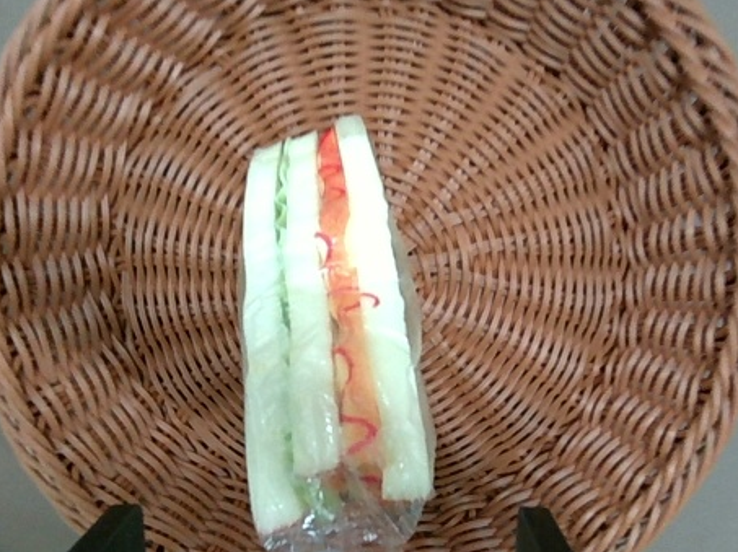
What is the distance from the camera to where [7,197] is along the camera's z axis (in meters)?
0.234

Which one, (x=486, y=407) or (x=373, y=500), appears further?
(x=486, y=407)

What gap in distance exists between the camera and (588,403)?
0.268 metres

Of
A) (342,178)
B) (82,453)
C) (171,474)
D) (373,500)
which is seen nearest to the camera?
(373,500)

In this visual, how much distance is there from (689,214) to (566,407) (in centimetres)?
9.4

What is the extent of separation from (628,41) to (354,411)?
16.8 cm

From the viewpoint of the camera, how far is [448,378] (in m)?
0.270

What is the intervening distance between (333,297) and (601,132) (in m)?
0.145

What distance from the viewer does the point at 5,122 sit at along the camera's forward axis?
225 mm

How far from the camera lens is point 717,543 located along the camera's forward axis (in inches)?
11.26

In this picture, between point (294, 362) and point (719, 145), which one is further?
point (719, 145)

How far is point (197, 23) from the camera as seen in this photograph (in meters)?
0.253

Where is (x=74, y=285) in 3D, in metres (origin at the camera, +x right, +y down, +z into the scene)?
(-0.120, 0.004, 0.260)

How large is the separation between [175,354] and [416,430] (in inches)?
5.59

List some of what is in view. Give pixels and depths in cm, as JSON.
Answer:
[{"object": "sandwich", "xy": [333, 355], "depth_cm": 17.7}]

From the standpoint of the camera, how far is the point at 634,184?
257 mm

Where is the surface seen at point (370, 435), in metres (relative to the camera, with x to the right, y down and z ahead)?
(0.000, 0.043, 0.166)

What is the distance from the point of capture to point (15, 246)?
240mm
